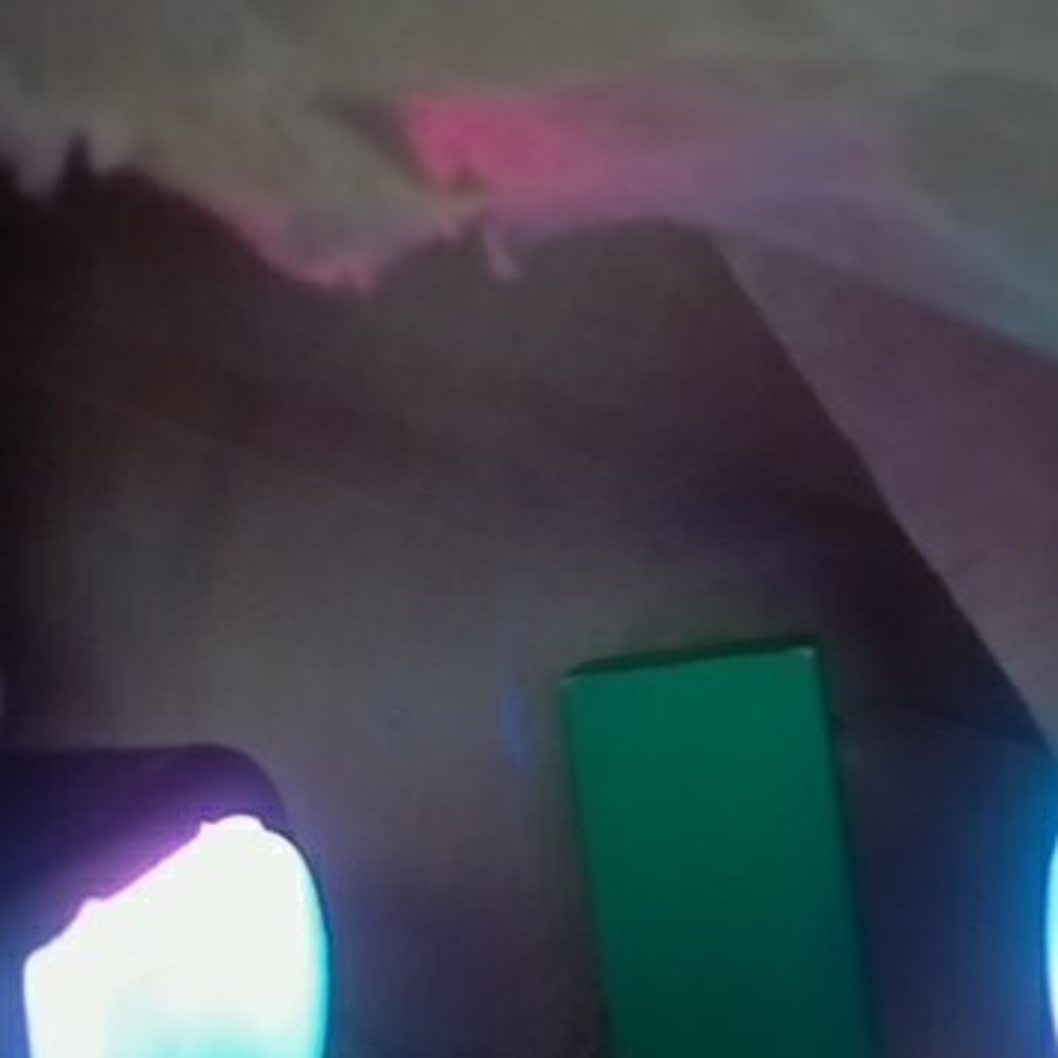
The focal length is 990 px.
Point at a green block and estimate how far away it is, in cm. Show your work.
Pixel: (702, 759)
Edges: (597, 933), (849, 896)
Apparent span = √((849 − 597)² + (933 − 896)²) = 255 px
Physical span ≈ 2.6 cm
Depth = focal length × physical span / apparent span = 990 × 2.6 / 255 = 10.1 cm
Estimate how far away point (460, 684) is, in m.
0.12
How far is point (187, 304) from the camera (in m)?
0.11
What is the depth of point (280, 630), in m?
0.11
